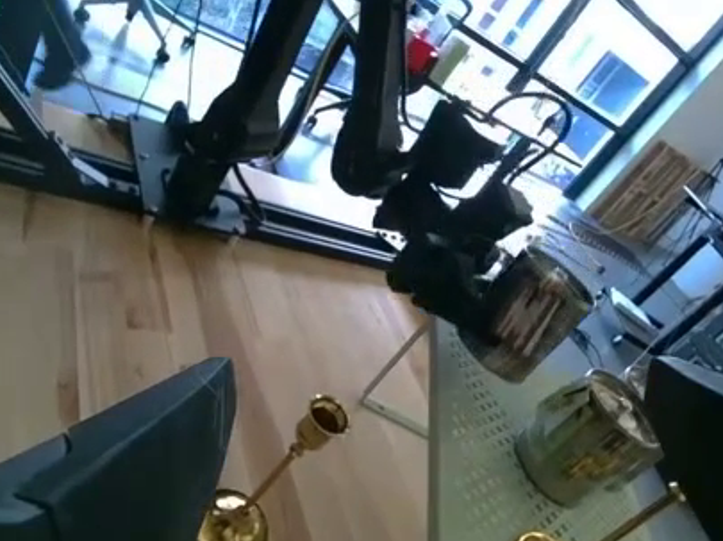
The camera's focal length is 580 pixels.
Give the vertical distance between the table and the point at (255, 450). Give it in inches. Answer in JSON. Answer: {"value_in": 0.0}
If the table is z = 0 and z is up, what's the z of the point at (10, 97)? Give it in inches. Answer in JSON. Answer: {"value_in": 3.7}
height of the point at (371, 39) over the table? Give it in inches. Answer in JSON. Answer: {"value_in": 12.4}
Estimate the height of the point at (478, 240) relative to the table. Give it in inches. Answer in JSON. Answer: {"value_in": 9.6}
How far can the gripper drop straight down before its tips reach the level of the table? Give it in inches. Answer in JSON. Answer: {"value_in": 14.5}
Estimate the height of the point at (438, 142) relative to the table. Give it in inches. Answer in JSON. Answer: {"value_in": 11.1}
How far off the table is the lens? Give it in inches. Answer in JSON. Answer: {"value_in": 16.8}
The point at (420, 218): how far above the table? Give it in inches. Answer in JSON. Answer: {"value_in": 8.6}
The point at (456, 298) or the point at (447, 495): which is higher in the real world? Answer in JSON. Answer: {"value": "point at (456, 298)"}
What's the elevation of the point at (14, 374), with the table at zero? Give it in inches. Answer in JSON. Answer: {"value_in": 0.0}
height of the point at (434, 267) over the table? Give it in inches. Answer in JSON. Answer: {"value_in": 9.0}
